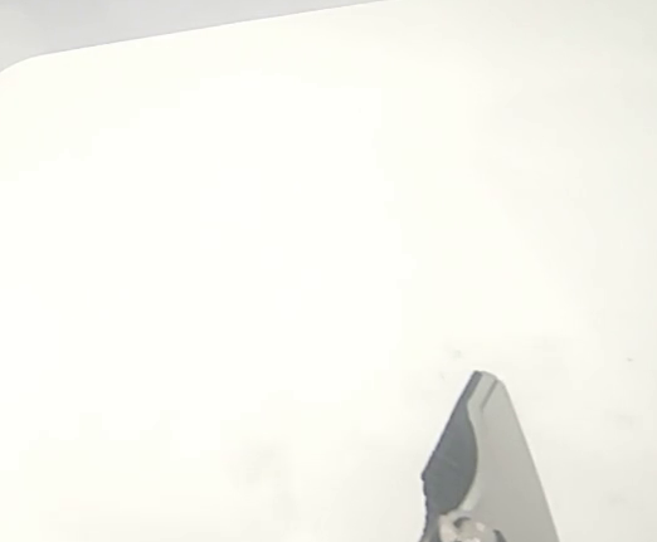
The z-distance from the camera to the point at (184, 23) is 1.860 meters.
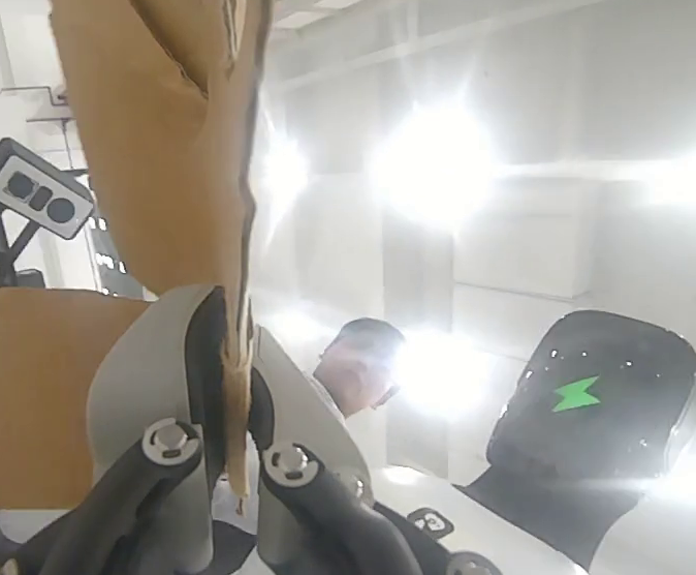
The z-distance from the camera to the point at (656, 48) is 3.573 meters.
